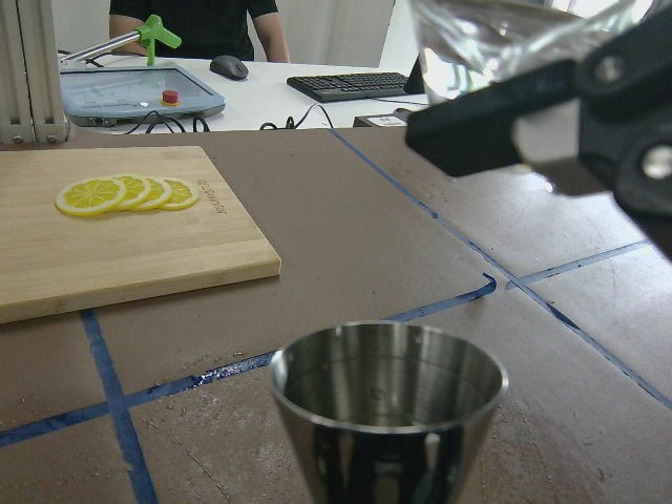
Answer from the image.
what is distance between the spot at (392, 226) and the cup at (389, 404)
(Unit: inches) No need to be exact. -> 17 in
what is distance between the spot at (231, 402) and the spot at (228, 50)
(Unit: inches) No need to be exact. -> 58 in
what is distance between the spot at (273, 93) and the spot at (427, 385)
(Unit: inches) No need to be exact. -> 45 in
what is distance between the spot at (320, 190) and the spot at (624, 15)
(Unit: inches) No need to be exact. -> 18 in
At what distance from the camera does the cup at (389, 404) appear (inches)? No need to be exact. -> 5 in
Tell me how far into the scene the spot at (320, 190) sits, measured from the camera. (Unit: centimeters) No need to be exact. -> 59 cm
